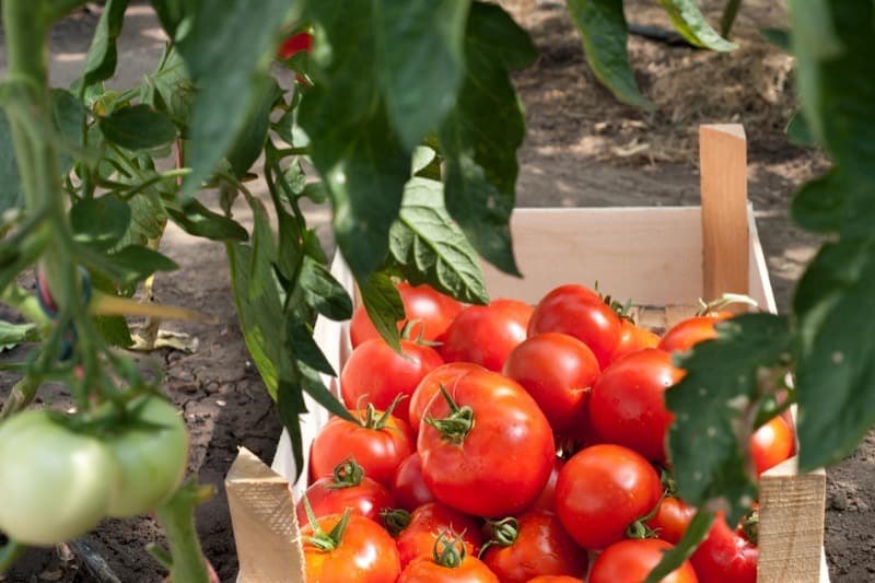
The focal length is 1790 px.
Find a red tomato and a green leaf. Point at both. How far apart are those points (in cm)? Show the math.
Red tomato: at (487, 446), depth ≈ 117.9 cm
Green leaf: at (724, 408), depth ≈ 71.8 cm
Difference across the image ≈ 9.9 cm
Depth difference = 117.9 - 71.8 = 46.1 cm
Straight-line distance = sqrt(difference across the image^2 + depth difference^2) = sqrt(9.9^2 + 46.1^2) = 47.2 cm
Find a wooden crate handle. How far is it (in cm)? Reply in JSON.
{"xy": [723, 209], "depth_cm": 148.0}
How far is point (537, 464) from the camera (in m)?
1.185
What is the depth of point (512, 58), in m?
0.768
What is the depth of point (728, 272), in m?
1.492
